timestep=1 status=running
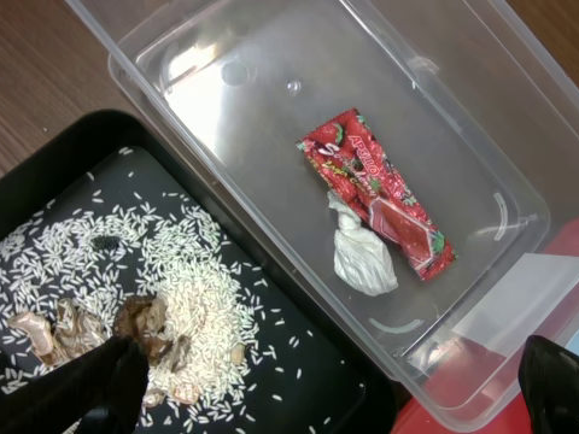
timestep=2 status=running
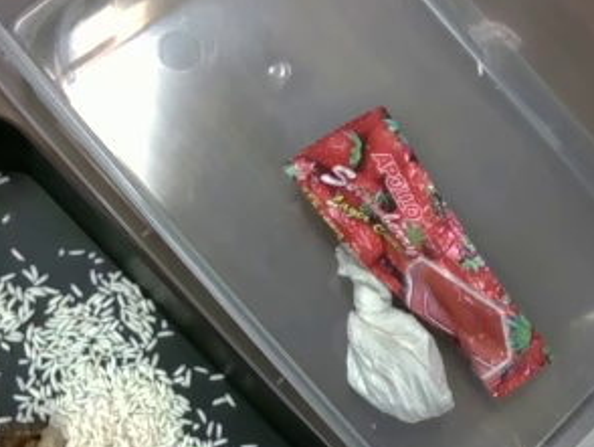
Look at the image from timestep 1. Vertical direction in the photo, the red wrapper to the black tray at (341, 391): down.
